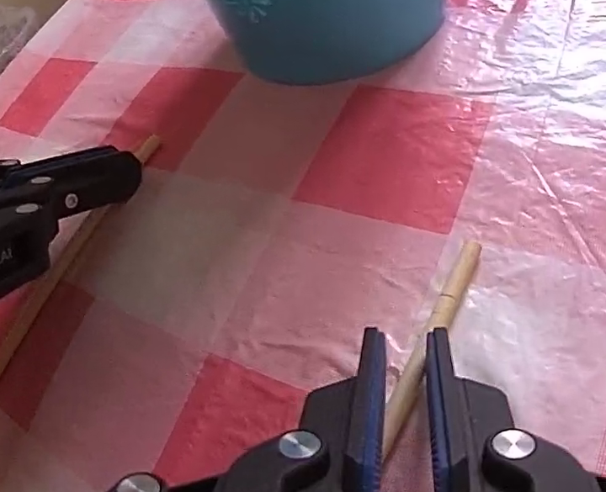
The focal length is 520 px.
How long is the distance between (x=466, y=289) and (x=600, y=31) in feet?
0.42

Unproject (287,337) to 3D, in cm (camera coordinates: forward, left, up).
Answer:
(14.7, 0.5, -2.6)

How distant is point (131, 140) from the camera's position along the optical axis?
0.718ft

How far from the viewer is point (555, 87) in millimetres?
164

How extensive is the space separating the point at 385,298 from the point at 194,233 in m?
0.07

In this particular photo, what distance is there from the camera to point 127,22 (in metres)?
0.28

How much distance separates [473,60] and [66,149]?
191mm

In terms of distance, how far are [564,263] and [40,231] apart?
14.8 centimetres

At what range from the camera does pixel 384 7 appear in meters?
0.17

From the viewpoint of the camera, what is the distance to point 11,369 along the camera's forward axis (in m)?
0.17

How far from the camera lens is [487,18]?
0.19m

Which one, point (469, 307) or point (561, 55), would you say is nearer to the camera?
point (469, 307)

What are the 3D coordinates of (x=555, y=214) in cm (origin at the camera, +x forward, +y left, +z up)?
(13.9, -7.4, 0.9)

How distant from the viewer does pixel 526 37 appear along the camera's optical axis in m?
0.18

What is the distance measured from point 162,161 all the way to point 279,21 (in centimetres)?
7.2

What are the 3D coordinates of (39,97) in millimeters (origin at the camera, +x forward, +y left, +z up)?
(270, 160, 83)

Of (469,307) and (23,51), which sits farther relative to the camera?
(23,51)

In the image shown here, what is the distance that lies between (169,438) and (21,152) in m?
0.19

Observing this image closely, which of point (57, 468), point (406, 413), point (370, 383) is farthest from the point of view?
point (57, 468)

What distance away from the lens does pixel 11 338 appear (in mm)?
179

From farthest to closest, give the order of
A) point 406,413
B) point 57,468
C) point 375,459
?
point 57,468
point 406,413
point 375,459

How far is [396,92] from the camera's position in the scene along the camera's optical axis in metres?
0.18

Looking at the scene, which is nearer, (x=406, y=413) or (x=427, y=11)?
(x=406, y=413)
